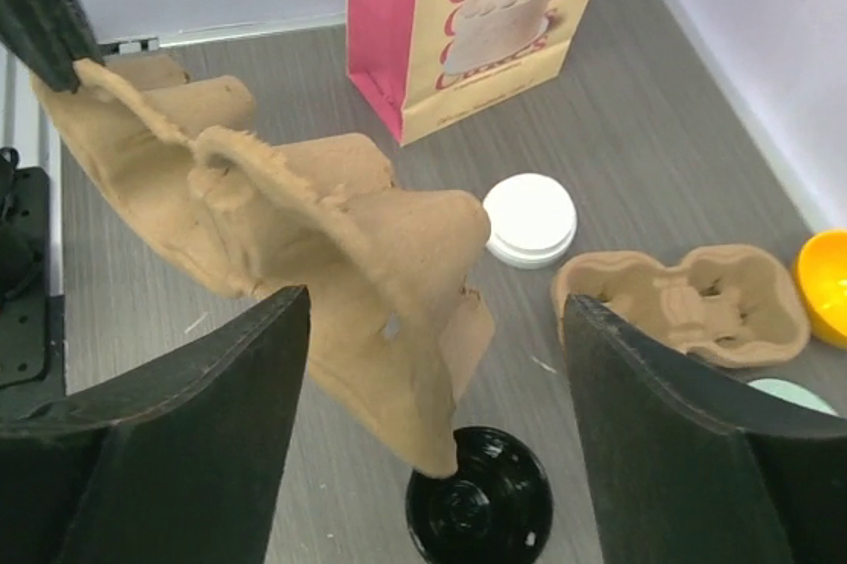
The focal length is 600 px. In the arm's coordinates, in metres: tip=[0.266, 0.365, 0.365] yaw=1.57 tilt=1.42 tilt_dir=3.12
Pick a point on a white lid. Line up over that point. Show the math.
White lid: at (531, 212)
Spot straight below the gripper: (378, 499)
Offset right in the picture ≈ 0.124 m
Offset up in the picture ≈ 0.241 m
Picture right, in the arm's axes = (cos(yaw), sin(yaw)) = (cos(1.57), sin(1.57)) = (0.001, 1.000)
Picture up, in the arm's axes = (-sin(yaw), cos(yaw)) = (-1.000, 0.001)
Move = offset right × picture right + offset up × picture up = 0.124 × (0.001, 1.000) + 0.241 × (-1.000, 0.001) = (-0.241, 0.124) m
New position = tip + move = (0.266, 0.365) + (-0.241, 0.124) = (0.025, 0.489) m
Distance to move = √((-0.241)² + 0.124²) = 0.271 m
Lined up before moving (within 0.02 m)? 0.271 ≥ 0.02, so no
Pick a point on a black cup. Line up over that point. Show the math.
Black cup: at (478, 520)
Spot straight below the gripper: (378, 499)
Offset right in the picture ≈ 0.068 m
Offset up in the picture ≈ -0.018 m
Picture right, in the arm's axes = (cos(yaw), sin(yaw)) = (cos(1.57), sin(1.57)) = (0.001, 1.000)
Picture up, in the arm's axes = (-sin(yaw), cos(yaw)) = (-1.000, 0.001)
Move = offset right × picture right + offset up × picture up = 0.068 × (0.001, 1.000) + (-0.018) × (-1.000, 0.001) = (0.018, 0.068) m
New position = tip + move = (0.266, 0.365) + (0.018, 0.068) = (0.284, 0.433) m
Distance to move = √(0.018² + 0.068²) = 0.070 m
Lined up before moving (within 0.02 m)? 0.070 ≥ 0.02, so no
